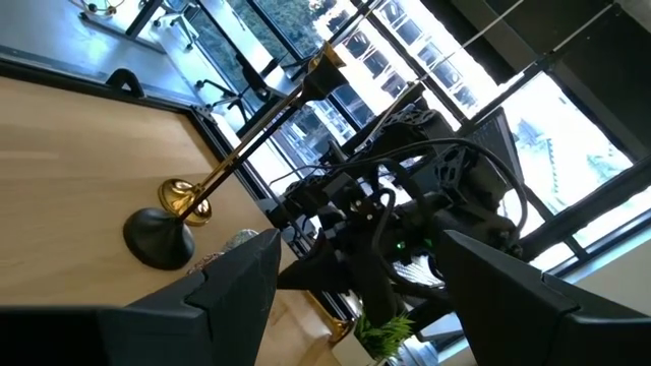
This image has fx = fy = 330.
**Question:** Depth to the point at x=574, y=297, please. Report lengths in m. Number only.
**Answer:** 0.062

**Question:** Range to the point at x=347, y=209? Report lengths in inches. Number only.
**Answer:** 12.9

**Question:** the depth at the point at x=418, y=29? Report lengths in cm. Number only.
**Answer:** 338.0

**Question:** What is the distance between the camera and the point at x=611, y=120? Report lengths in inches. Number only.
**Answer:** 106.9

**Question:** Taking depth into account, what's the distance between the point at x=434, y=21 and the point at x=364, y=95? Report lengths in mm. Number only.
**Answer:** 1004

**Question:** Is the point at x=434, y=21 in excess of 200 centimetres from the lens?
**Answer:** Yes.

